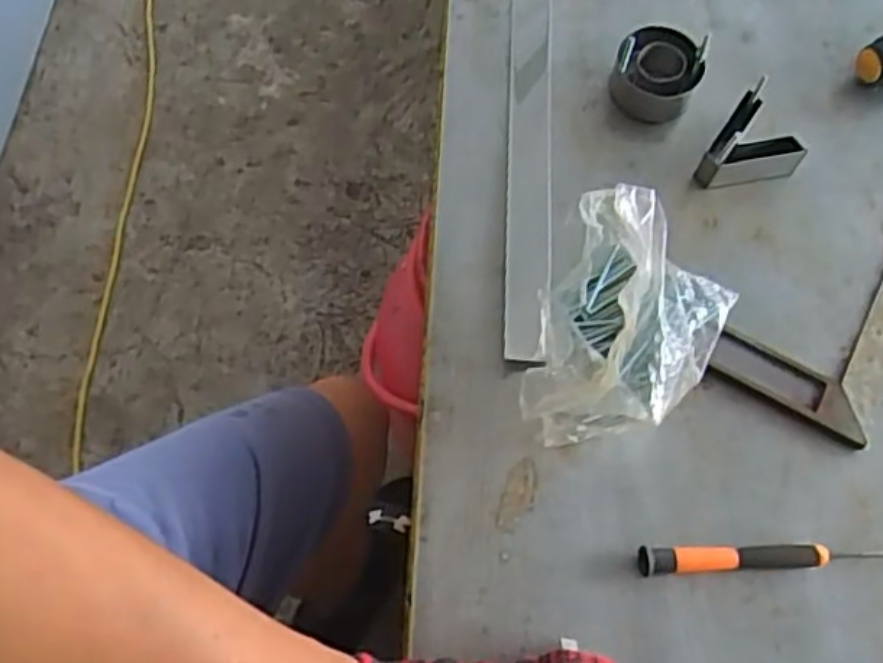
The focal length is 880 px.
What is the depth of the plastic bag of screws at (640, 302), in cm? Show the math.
Edge pixels: (653, 189), (551, 447)
Real size ≈ 14.5 cm
Size in pixels = √((653 − 551)² + (447 − 189)²) = 277 px
Depth = focal length × real size / size in pixels = 880 × 14.5 / 277 = 46.1 cm
